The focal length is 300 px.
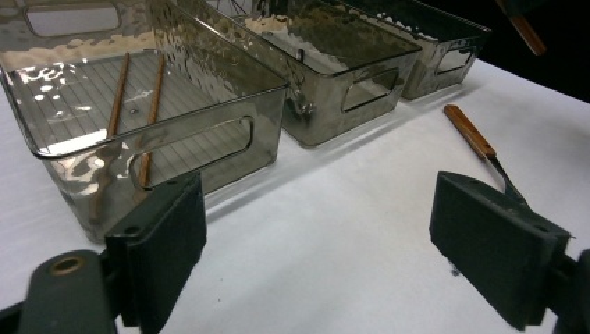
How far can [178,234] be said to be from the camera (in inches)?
2.99

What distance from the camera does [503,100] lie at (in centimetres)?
43.2

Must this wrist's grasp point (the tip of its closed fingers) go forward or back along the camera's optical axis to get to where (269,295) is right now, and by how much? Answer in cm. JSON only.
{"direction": "forward", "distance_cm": 6.7}

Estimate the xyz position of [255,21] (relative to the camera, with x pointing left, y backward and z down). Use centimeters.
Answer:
(6.2, -46.8, -22.7)

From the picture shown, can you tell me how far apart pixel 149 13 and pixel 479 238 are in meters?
0.41

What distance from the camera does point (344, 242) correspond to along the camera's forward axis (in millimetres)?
216

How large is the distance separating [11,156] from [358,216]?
27.0 centimetres

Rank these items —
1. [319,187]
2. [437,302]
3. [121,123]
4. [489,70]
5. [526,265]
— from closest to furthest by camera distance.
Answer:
[526,265], [437,302], [319,187], [121,123], [489,70]

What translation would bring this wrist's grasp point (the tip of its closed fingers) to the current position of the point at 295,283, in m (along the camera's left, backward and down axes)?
(0.009, -0.075, 0.065)

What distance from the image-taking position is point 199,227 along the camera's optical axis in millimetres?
91

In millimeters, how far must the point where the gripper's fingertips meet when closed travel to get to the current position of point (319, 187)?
141

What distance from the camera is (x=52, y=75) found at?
0.31m

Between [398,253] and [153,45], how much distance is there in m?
0.37

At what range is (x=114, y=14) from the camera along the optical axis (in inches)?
13.48

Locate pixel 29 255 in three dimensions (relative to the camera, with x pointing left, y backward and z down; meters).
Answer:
(0.156, -0.177, 0.052)

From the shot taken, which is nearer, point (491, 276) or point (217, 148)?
point (491, 276)

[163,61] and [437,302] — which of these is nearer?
[437,302]

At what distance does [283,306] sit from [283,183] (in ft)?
0.33

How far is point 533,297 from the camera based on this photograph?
6.6cm

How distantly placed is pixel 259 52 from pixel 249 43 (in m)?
0.01

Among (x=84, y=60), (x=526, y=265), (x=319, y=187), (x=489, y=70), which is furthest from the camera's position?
(x=489, y=70)

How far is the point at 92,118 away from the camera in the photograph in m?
0.27

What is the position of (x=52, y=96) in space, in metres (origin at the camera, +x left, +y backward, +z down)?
(0.234, -0.288, -0.068)

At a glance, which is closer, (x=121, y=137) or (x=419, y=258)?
(x=121, y=137)

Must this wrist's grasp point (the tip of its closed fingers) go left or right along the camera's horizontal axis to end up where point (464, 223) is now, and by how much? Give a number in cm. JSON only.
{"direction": "right", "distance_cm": 3.8}

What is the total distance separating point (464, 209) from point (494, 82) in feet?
1.63

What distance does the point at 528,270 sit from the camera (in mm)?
65
